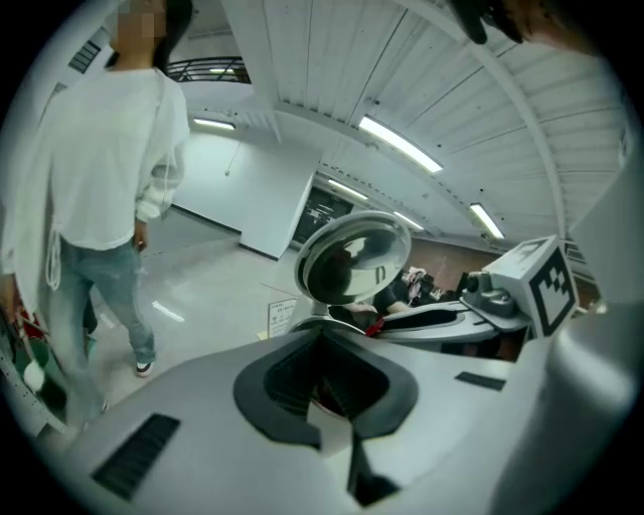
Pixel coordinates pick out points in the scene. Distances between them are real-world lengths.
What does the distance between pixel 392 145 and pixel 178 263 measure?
3608 millimetres

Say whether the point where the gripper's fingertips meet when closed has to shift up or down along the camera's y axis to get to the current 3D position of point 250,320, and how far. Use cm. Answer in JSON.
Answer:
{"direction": "down", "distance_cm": 61.7}

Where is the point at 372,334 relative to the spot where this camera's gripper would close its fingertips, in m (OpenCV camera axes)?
(0.040, 0.017, 0.016)

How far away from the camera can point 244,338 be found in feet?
3.969

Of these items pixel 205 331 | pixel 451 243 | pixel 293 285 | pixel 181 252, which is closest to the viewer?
pixel 205 331

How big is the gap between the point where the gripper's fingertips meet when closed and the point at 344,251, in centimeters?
6.4

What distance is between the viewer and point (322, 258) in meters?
0.134

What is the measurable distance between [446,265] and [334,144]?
15.606ft

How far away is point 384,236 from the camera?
13.3 cm

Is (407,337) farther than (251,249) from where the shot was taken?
No

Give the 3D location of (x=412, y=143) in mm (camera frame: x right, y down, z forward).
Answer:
(1066, -1331, 1368)

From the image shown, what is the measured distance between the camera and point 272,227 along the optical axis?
347.8 cm

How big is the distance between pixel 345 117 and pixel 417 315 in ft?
9.155

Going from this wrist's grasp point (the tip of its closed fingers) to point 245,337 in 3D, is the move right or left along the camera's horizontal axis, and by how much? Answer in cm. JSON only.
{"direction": "left", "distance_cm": 70.2}

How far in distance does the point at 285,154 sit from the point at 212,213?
2.268 metres

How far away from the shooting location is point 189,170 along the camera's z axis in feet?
9.364

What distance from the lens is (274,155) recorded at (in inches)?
122.05

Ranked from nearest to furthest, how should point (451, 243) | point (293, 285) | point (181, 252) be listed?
point (181, 252) → point (293, 285) → point (451, 243)

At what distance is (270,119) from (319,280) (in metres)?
3.321

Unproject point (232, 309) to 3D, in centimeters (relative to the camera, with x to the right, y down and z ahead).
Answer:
(-95.7, 57.2, 148.6)

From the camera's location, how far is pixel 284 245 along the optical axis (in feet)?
13.286

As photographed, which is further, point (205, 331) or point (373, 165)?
point (373, 165)

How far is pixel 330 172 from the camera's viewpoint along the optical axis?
3.966 meters

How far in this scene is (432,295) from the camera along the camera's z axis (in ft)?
12.155

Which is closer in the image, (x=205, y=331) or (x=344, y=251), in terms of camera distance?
(x=344, y=251)

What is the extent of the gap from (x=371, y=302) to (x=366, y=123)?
6.194ft

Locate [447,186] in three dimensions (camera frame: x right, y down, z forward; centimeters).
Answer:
(242.9, -135.8, 226.2)
